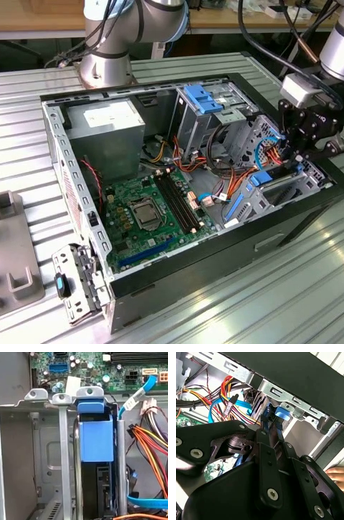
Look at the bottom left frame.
Next, the distance between the disk at x=95, y=435 and pixel x=33, y=449.
17.8 cm

How far is pixel x=103, y=425 from where the picture was taken?
15.9 cm

how far away is pixel x=66, y=402 from the camera in this shot
15.8 cm

How far away from the viewer does the disk at x=95, y=435 sit?
15.9 cm

Which is closer: pixel x=52, y=428, pixel x=98, y=478?
Pixel x=98, y=478

How far does pixel x=130, y=376 lie from the point of view of this shot?
28.5 cm

I wonder if pixel x=118, y=505 is further away from the camera than pixel x=33, y=449.
No

